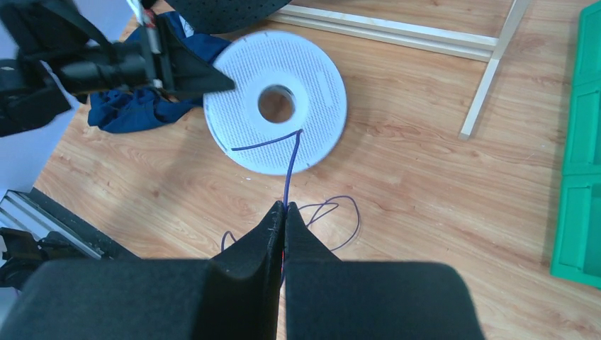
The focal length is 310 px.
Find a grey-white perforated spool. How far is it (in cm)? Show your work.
Pixel: (272, 59)
Edges: (256, 171), (296, 36)
Apparent size = sqrt((296 - 256)**2 + (171 - 36)**2) = 141 px
Actual size ~ 19.8 cm
Depth = focal length * actual size / apparent size = 310 * 19.8 / 141 = 43.5 cm
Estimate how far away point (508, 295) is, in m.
0.374
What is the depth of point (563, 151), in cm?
39.9
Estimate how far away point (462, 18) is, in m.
0.496
